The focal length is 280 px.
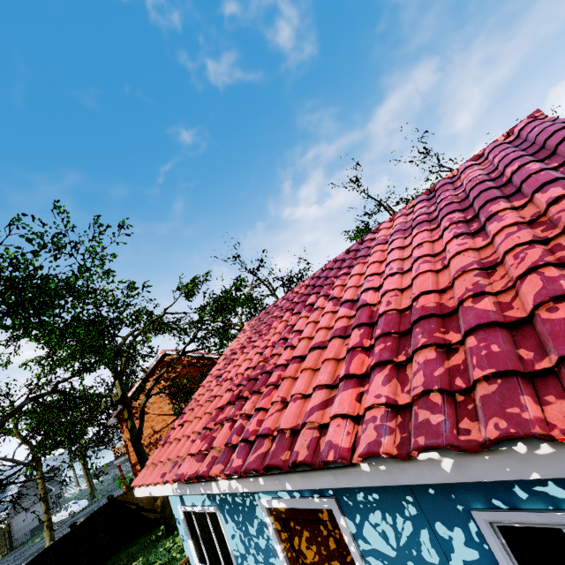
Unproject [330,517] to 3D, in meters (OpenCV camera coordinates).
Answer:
(0.64, 3.15, 3.78)

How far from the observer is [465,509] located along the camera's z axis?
105 inches

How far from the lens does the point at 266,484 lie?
142 inches

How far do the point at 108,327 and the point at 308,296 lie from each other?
38.4 ft

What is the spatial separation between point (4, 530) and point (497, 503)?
48.9m

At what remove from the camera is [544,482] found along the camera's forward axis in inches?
88.7

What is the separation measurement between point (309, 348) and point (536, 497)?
10.6 feet

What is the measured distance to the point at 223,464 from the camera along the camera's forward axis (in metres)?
4.39

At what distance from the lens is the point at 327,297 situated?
666cm

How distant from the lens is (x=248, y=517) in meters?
5.03

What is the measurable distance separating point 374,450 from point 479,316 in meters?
1.57

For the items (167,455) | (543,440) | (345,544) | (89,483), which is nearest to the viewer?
(543,440)

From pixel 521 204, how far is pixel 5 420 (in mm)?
14341

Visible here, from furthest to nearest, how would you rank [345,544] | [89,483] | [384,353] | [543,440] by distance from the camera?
[89,483] → [345,544] → [384,353] → [543,440]

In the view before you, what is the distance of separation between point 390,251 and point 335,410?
3477mm

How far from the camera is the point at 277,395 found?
4.59m

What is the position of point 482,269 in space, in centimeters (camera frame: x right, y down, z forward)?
(230, -15, 325)

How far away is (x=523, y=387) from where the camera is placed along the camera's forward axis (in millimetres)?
1981

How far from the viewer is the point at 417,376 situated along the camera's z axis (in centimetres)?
271

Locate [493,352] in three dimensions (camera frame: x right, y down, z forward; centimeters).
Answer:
(171, 57, 229)

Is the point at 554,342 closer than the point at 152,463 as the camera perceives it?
Yes

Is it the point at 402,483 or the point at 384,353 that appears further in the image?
the point at 384,353

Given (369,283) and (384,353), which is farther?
(369,283)
